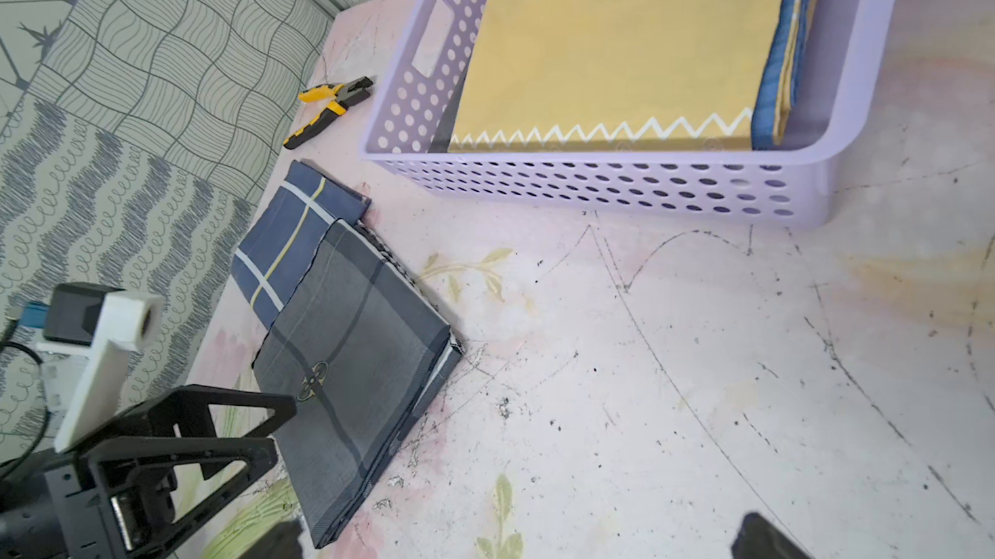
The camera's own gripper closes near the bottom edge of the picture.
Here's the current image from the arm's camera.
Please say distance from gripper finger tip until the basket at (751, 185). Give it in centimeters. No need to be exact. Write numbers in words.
Nineteen centimetres
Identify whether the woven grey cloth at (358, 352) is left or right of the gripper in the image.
Left
